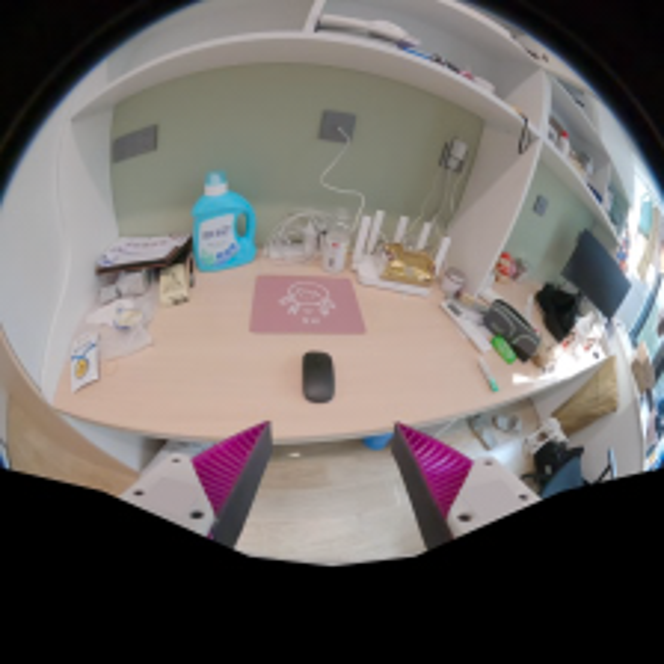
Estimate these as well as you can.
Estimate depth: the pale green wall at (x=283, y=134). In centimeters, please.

52.9 centimeters from the camera.

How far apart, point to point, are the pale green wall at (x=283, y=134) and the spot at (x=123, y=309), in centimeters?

Best guess: 59.7 centimeters.

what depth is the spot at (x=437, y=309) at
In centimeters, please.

70.4 centimeters.

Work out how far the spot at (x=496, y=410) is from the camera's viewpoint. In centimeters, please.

It's roughly 136.5 centimeters from the lens.

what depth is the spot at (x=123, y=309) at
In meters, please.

Roughly 0.458 meters from the viewpoint.

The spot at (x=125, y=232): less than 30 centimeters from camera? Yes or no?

No

